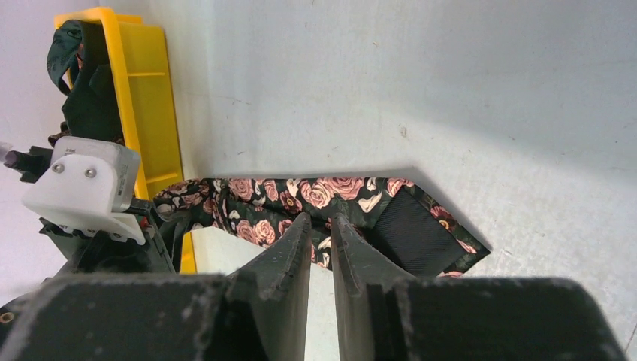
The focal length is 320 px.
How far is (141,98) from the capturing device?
1.168 feet

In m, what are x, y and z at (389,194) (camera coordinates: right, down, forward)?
(0.041, 0.008, 0.196)

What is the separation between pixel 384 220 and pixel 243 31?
190mm

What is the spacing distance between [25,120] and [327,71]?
1.890 ft

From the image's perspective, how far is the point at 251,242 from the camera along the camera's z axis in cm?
34.6

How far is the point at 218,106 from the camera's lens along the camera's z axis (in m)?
0.323

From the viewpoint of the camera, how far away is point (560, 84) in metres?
0.131

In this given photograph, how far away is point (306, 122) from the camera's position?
240 millimetres

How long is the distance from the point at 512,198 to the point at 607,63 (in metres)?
0.065

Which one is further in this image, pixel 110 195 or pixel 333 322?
pixel 333 322

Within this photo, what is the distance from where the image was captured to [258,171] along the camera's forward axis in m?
0.300

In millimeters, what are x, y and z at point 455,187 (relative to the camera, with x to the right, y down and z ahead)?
(72, 4, 173)

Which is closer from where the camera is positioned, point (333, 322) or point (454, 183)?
point (454, 183)

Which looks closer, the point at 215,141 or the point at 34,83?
the point at 215,141

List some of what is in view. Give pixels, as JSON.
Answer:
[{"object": "tie", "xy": [300, 192]}]

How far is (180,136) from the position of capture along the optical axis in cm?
40.1

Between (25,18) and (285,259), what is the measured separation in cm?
64.6

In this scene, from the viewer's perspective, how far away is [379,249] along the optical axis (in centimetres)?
21.7
